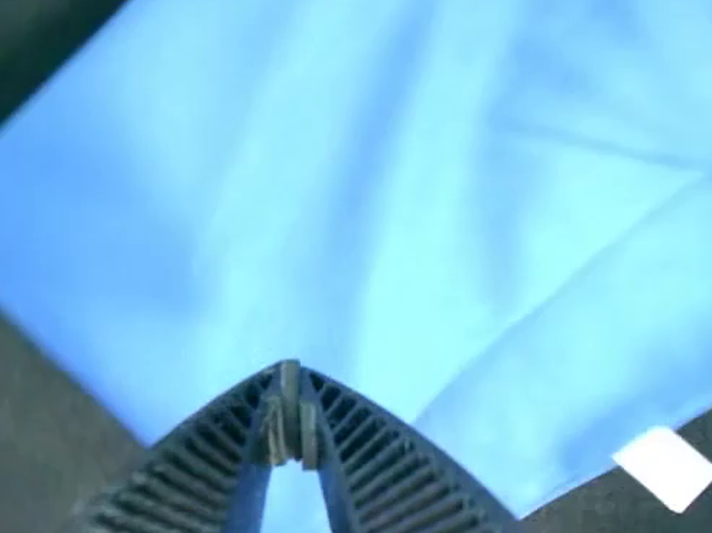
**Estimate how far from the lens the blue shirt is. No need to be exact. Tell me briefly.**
Estimated at 18 centimetres.

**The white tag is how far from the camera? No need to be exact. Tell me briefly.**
19 centimetres or so.

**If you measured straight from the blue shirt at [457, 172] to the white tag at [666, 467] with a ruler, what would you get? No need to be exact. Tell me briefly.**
They're about 10 centimetres apart.

